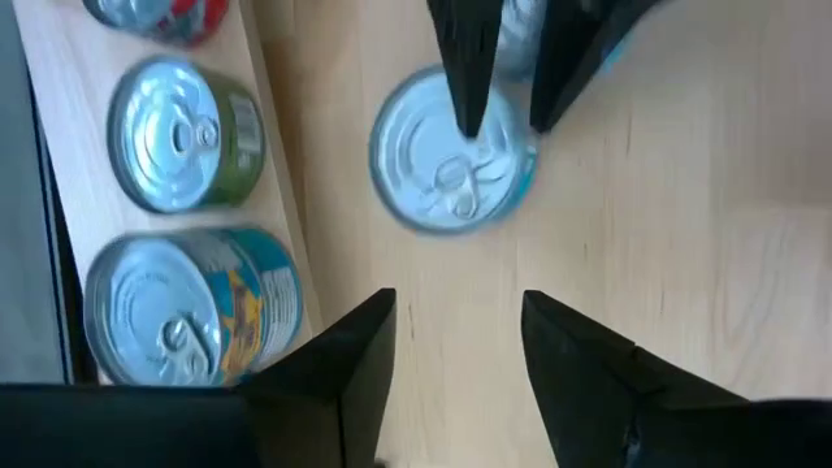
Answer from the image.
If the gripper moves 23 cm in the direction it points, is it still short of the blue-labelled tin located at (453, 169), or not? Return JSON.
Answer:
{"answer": false}
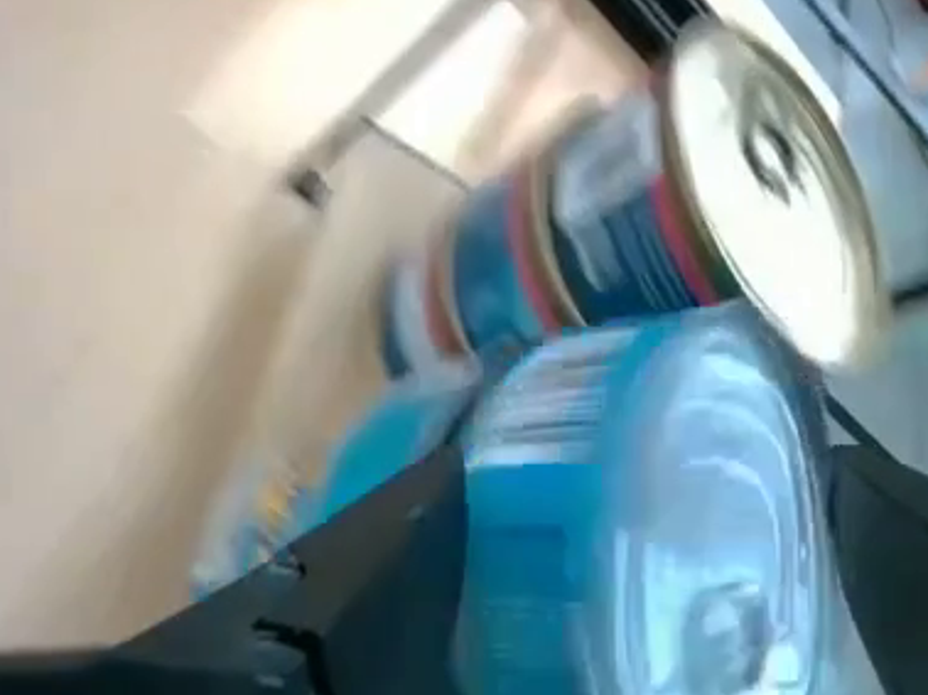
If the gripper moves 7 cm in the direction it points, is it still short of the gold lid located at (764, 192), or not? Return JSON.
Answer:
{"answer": true}
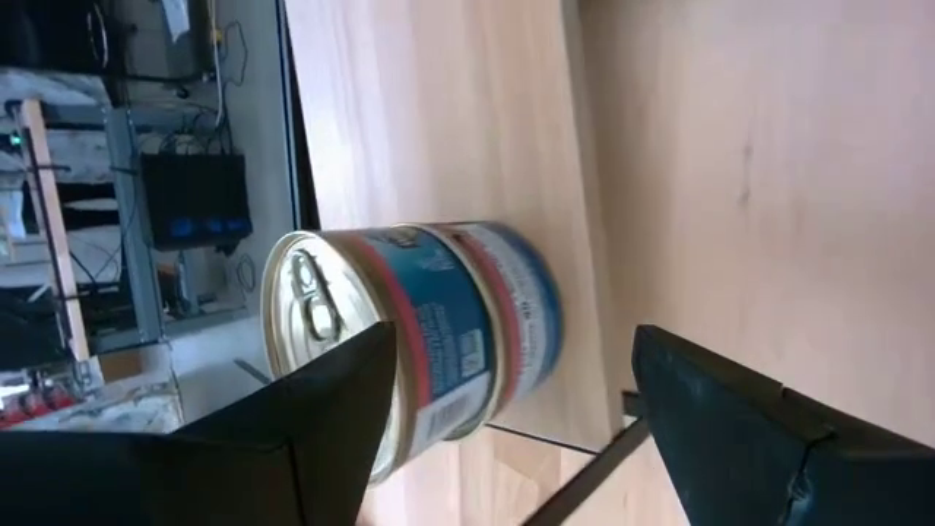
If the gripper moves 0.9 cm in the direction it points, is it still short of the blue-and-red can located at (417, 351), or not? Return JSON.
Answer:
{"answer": true}
